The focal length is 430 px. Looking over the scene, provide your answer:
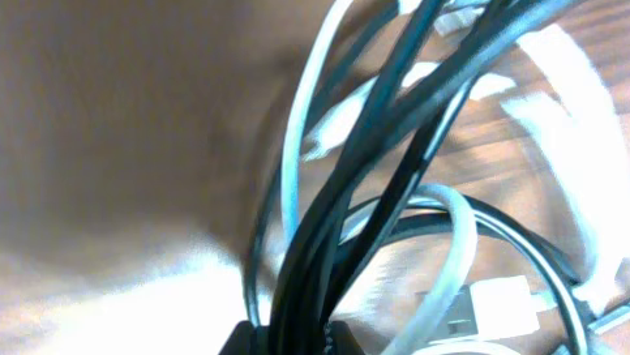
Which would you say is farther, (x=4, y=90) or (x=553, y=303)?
(x=553, y=303)

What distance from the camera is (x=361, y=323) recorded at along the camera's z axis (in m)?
0.151

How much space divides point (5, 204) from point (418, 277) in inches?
5.36

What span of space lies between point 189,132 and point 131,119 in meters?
0.018

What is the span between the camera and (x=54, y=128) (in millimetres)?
120

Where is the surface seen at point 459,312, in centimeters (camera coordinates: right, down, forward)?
(5.4, 5.0, 15.8)

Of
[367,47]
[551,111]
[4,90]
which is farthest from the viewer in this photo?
[551,111]

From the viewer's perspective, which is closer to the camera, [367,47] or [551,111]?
[367,47]

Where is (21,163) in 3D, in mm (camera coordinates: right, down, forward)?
(-86, -4, 119)

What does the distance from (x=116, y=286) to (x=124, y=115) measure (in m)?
0.053

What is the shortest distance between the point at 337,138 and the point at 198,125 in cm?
4.4

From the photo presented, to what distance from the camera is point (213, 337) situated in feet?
0.453

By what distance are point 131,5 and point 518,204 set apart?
149 millimetres

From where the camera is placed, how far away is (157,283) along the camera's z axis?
0.433ft

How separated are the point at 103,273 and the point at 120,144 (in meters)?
0.041

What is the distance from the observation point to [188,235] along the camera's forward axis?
0.133 metres

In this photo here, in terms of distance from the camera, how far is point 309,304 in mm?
89

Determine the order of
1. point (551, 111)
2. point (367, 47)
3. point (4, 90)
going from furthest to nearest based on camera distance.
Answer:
point (551, 111), point (367, 47), point (4, 90)

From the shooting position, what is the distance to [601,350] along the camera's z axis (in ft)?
0.594

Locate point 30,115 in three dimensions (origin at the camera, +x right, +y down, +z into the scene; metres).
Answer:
(-0.082, -0.018, 0.118)

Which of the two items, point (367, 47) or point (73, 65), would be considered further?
point (367, 47)

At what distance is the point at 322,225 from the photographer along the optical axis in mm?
89

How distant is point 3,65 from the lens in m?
0.115
